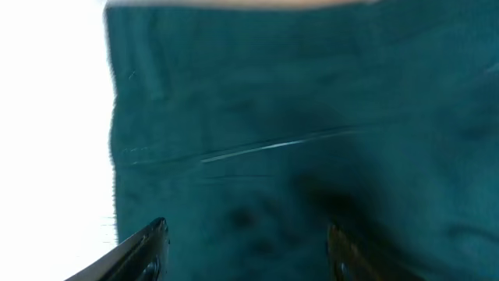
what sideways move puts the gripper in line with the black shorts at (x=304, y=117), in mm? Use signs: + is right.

+47

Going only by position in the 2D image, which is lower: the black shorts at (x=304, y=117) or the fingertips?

the fingertips

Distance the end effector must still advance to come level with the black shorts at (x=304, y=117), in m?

0.132

